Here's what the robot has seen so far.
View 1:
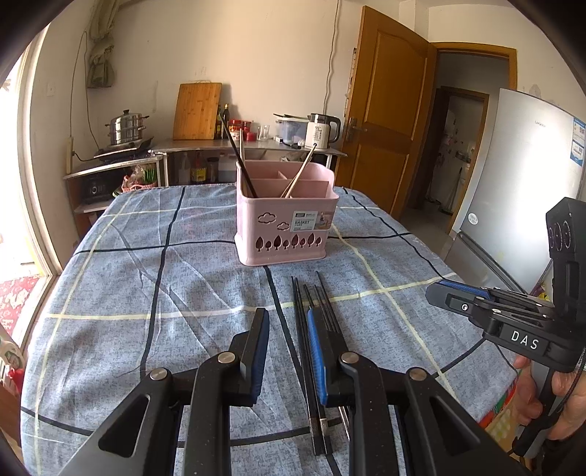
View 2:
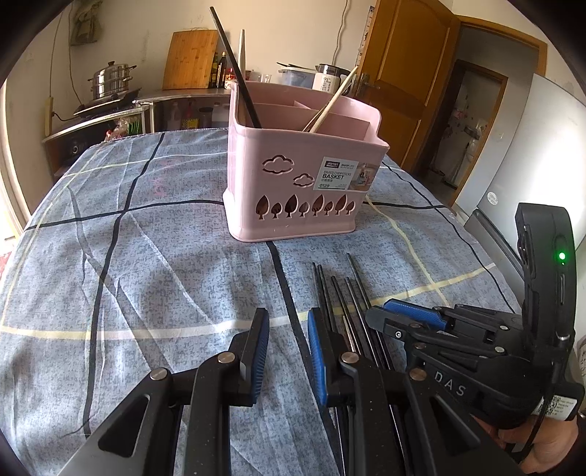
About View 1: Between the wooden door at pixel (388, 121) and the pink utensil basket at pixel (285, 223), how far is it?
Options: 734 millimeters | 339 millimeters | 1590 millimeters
1590 millimeters
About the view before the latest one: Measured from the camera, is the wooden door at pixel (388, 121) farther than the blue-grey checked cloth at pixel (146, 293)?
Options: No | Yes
Yes
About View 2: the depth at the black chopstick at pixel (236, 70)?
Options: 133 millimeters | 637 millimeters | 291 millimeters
133 millimeters
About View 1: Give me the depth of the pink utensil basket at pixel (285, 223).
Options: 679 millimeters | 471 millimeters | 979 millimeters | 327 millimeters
327 millimeters
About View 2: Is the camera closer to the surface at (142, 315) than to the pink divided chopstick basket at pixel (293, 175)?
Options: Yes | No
Yes
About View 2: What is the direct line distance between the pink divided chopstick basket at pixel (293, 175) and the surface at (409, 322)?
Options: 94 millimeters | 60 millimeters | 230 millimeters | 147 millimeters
147 millimeters
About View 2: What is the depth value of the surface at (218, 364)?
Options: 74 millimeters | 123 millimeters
74 millimeters
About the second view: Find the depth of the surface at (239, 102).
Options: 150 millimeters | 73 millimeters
150 millimeters
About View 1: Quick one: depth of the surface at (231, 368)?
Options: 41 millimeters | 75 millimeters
75 millimeters
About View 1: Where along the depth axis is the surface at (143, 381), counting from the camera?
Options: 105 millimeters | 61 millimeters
61 millimeters
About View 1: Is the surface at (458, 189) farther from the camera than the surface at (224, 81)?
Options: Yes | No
Yes
